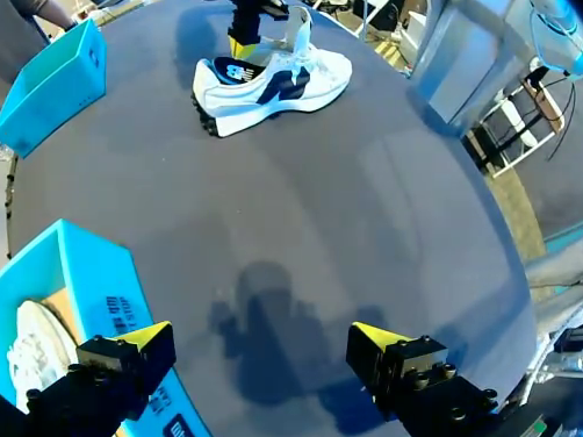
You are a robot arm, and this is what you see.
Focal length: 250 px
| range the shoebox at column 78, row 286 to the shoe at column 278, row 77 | 357 millimeters |
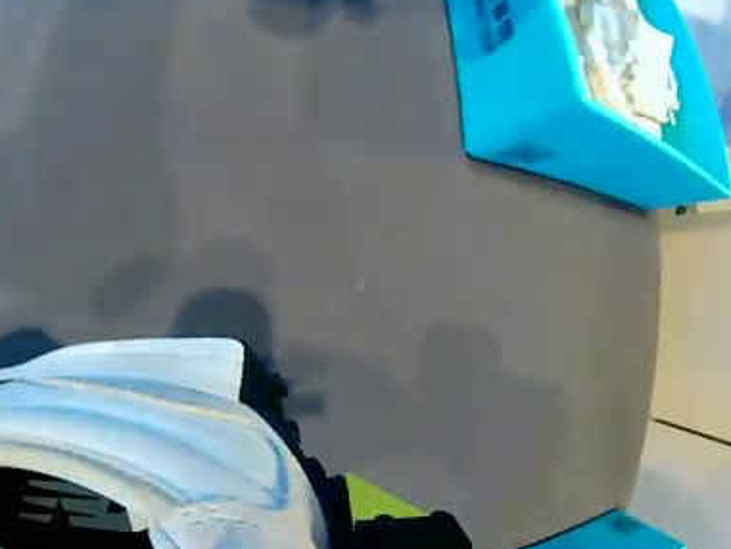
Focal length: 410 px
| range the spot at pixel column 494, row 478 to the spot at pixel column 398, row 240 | 246 millimeters |
